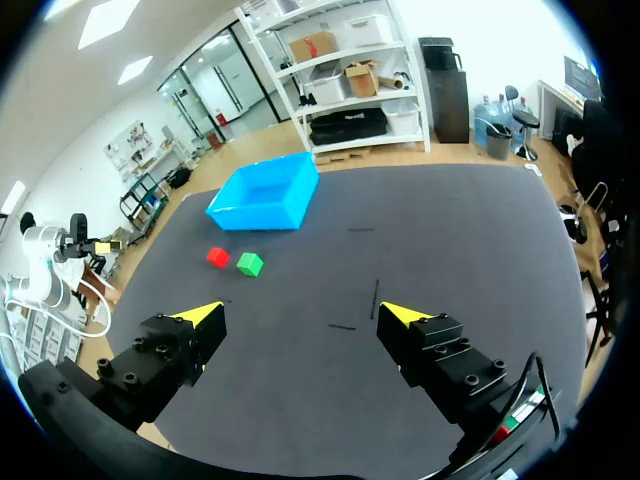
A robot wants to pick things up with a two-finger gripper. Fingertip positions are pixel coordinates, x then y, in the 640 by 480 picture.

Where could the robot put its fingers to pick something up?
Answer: [[212, 270], [229, 249]]

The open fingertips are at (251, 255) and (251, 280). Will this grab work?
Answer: Yes

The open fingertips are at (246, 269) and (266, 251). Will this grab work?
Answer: No

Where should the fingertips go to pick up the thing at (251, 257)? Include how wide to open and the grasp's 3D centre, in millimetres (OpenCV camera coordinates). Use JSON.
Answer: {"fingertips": [[244, 283], [266, 252]], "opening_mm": 71, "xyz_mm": [-96, 63, 371]}

